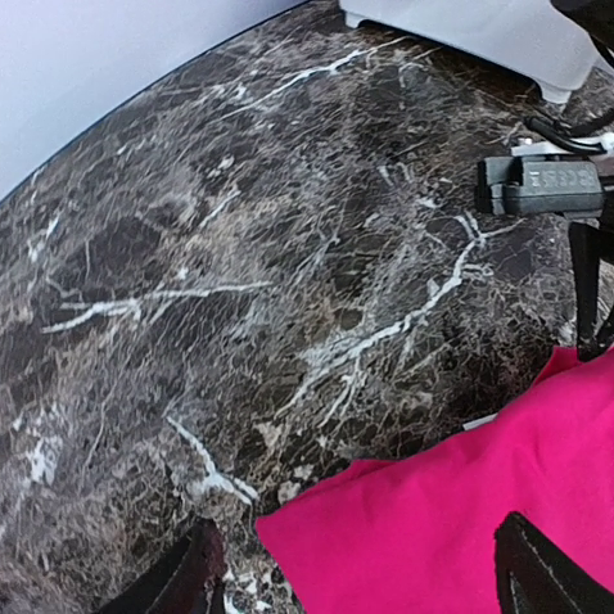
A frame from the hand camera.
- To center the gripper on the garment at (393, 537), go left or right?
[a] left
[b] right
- [b] right
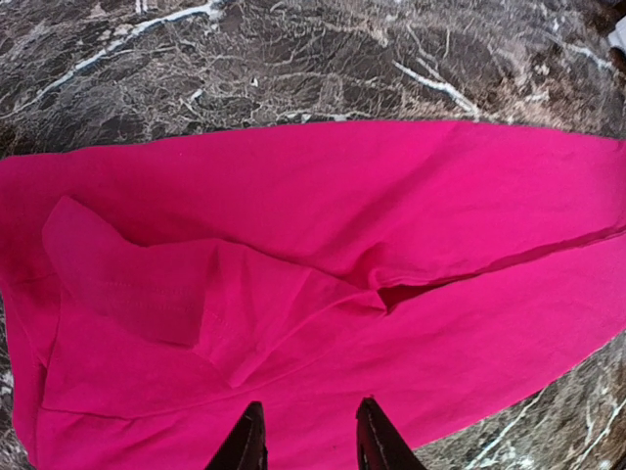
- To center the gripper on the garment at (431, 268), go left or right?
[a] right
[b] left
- [a] right
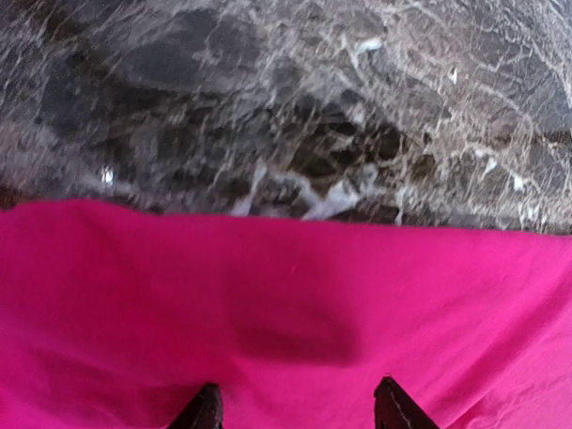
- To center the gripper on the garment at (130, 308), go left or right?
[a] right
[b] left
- [b] left
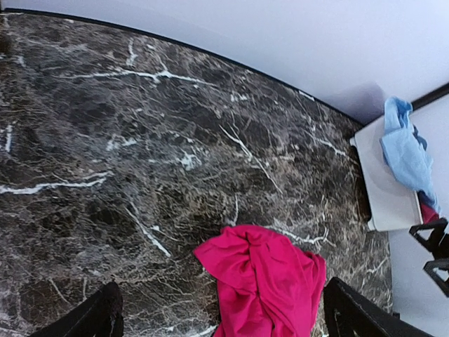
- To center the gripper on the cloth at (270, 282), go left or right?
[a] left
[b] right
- [b] right
